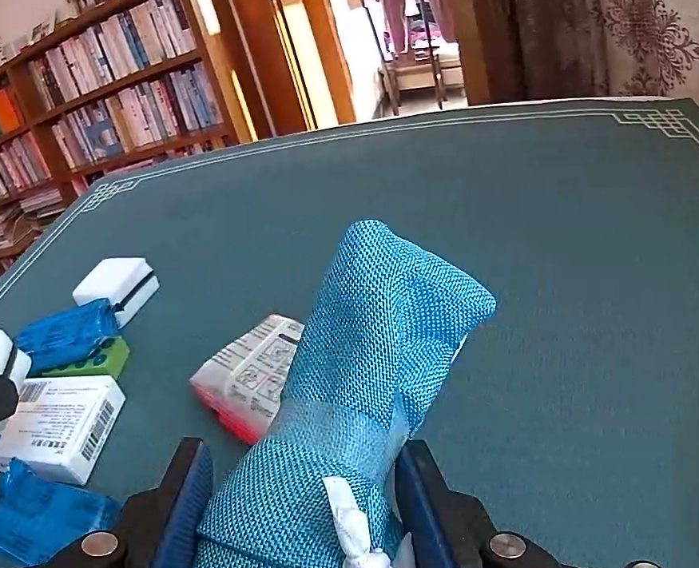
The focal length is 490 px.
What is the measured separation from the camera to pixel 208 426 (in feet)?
0.76

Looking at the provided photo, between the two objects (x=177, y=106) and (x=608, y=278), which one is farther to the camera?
(x=177, y=106)

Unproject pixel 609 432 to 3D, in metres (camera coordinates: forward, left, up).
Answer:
(0.179, -0.111, -0.060)

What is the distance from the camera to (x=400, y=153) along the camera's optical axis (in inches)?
17.48

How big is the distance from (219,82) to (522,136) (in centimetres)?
109.4

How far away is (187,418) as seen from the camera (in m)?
0.24

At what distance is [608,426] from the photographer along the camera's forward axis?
0.596 feet

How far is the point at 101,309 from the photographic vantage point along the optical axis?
11.01 inches

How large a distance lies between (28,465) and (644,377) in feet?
1.03

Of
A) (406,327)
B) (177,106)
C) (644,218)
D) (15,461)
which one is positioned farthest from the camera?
(177,106)

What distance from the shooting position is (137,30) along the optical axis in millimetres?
1292

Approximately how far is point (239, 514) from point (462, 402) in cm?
14.8

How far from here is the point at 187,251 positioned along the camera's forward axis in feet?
1.28

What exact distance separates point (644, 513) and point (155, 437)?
0.23 m

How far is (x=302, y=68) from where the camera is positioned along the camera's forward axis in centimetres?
150.2

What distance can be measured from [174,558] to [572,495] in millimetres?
151

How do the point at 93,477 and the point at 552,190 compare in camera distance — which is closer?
the point at 93,477

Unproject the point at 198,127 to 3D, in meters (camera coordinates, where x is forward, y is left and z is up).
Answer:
(1.456, 0.468, 0.504)

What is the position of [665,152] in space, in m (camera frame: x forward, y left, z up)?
(0.350, -0.274, 0.116)

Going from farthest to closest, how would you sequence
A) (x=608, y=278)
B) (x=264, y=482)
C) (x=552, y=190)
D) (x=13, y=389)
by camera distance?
1. (x=552, y=190)
2. (x=608, y=278)
3. (x=13, y=389)
4. (x=264, y=482)

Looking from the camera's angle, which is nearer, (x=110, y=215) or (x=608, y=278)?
(x=608, y=278)

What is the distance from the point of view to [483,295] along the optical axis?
4.95 inches

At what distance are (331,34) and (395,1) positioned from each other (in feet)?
1.52
